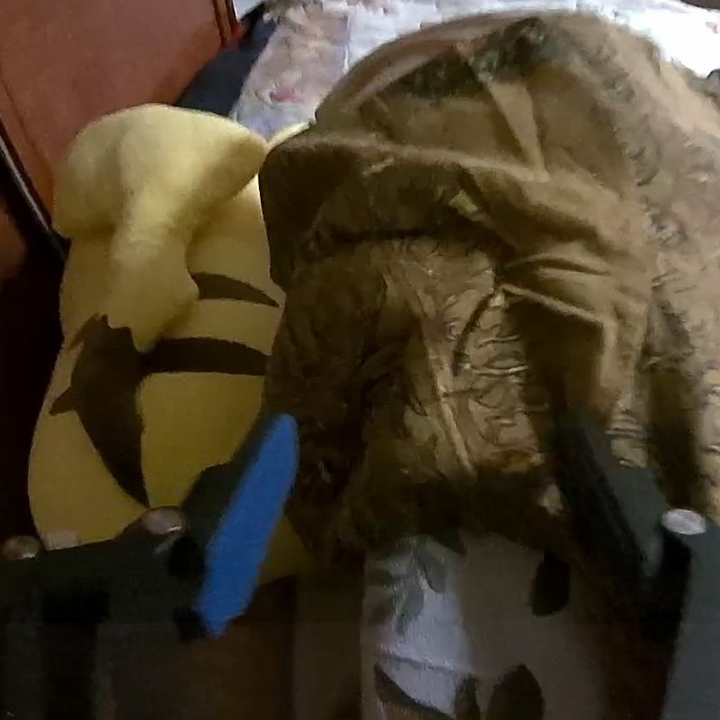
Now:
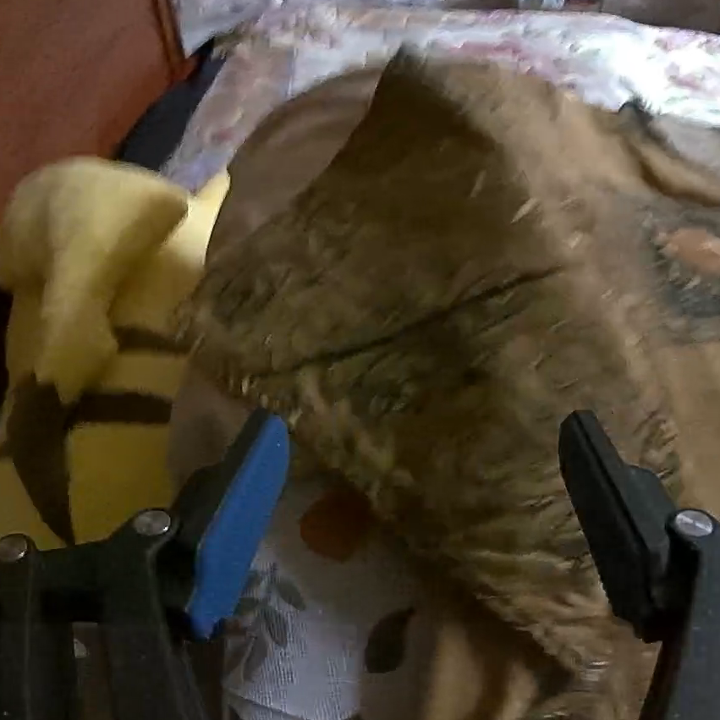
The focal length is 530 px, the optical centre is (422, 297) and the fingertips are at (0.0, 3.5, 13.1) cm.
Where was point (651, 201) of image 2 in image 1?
out of view
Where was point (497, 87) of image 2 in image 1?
[609, 39]
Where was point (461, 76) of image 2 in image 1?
[574, 26]
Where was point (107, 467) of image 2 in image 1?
[186, 419]
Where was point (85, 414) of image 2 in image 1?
[161, 362]
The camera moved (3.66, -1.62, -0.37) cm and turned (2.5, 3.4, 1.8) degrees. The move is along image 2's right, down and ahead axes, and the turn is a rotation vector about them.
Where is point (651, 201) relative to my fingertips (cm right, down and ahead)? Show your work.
Match in image 1: out of view, so can't triangulate
Depth by eye ≈ 22.4 cm
Right of the camera ≈ 10.5 cm
Down from the camera ≈ -4.4 cm
From the fingertips = (right, down, depth) − fingertips = (10.5, -4.4, 22.4) − (0.0, 3.5, 13.1) = (10.5, -7.9, 9.3) cm
Would closing now pinch that exact spot? no
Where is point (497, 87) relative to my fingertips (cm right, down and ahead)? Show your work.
Match in image 1: (609, 39)
Lens distortion: too large to triangulate
Depth by eye ≈ 22.9 cm
Right of the camera ≈ 3.5 cm
Down from the camera ≈ -9.7 cm
From the fingertips = (right, down, depth) − fingertips = (3.5, -9.7, 22.9) − (0.0, 3.5, 13.1) = (3.5, -13.2, 9.8) cm
Would closing now pinch that exact spot? no
